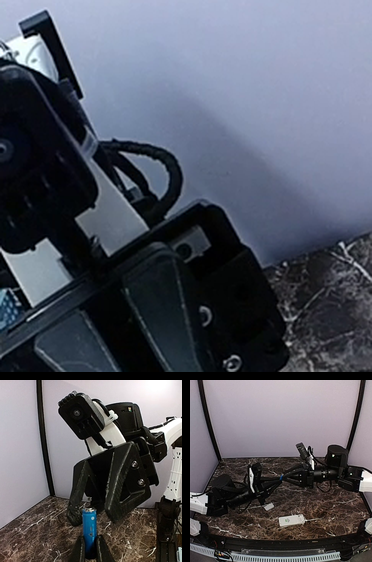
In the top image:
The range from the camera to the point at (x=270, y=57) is 65 centimeters.
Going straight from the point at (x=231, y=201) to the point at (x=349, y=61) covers 25 centimeters.
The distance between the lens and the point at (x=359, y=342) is 54 centimeters.
